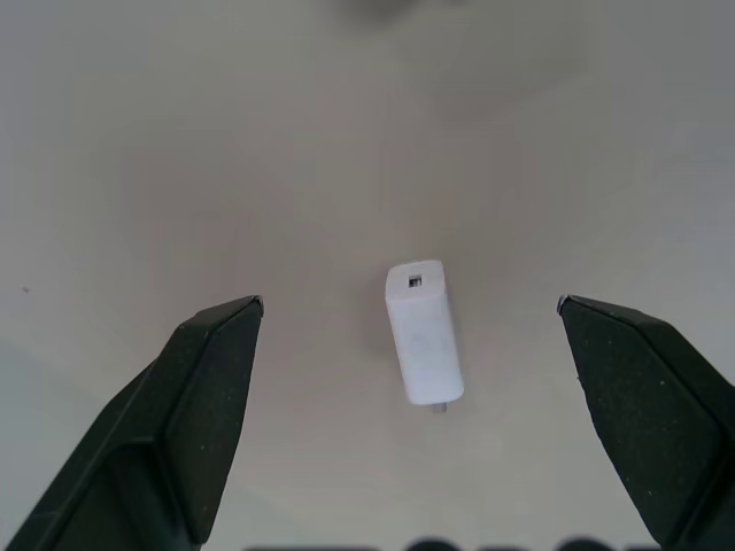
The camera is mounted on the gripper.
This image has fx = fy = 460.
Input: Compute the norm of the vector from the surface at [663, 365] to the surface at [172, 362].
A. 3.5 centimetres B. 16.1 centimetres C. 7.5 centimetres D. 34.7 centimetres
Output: C
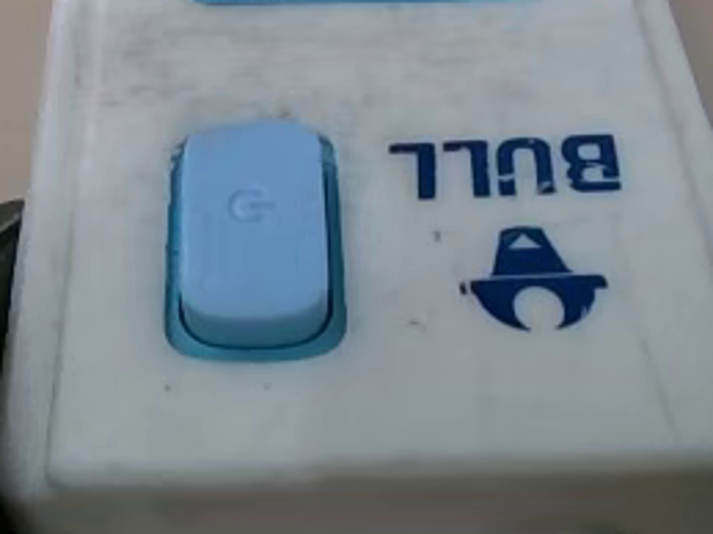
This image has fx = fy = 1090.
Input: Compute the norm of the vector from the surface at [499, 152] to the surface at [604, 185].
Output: 0.8 centimetres
